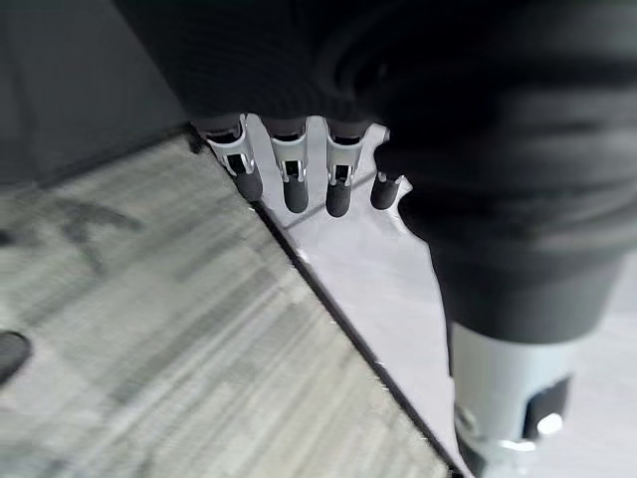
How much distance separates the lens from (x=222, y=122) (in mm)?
110

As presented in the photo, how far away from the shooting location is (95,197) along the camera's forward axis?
21.91 inches

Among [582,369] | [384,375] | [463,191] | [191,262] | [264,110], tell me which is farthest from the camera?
[384,375]

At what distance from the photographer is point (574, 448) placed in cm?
57.2

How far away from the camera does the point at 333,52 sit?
0.202 feet

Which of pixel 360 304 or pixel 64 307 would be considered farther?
pixel 360 304

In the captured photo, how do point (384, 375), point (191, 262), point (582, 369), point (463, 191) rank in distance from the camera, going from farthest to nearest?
1. point (384, 375)
2. point (191, 262)
3. point (582, 369)
4. point (463, 191)

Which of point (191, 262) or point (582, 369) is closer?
point (582, 369)

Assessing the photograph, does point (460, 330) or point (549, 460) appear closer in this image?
point (460, 330)

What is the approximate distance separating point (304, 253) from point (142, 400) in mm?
407

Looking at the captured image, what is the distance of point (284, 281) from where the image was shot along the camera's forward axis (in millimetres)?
730

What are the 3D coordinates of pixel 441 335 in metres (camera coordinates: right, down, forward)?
(0.227, 0.154, 0.613)

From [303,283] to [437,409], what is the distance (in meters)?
0.446

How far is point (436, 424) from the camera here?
79.9cm

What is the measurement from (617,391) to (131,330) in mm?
777

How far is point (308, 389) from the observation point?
2.309 feet

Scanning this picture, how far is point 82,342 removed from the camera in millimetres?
501

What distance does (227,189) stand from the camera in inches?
27.67

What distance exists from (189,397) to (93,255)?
0.299 meters

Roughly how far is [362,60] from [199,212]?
2.148 feet

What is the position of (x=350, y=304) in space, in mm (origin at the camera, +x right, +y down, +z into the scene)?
(59, 111, 724)

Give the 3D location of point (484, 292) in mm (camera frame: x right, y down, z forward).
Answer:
(39, 9, 76)

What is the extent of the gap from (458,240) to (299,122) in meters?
0.088
